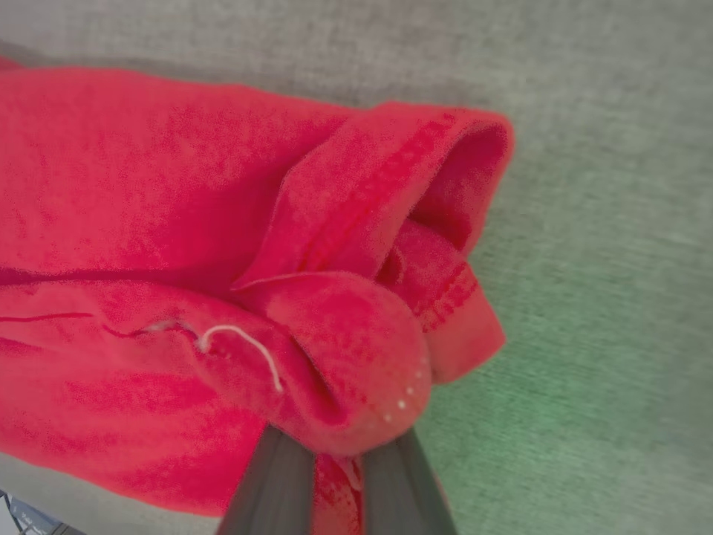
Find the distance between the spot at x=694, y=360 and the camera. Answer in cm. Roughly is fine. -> 8 cm
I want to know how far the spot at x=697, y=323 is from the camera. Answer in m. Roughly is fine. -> 0.08 m
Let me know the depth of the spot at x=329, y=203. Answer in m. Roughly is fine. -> 0.07 m
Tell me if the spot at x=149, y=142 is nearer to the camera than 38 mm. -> No
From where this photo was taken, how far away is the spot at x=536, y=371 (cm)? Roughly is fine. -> 9 cm
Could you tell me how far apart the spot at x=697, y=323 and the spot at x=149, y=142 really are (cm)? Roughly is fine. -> 13 cm
